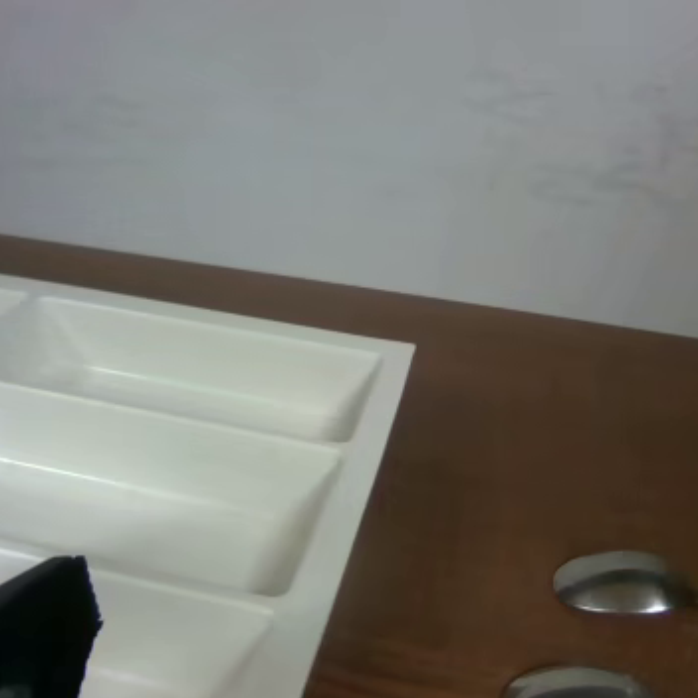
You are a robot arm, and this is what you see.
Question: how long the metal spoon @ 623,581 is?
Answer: Approx. 71 mm.

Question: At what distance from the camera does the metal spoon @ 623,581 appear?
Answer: Approx. 328 mm.

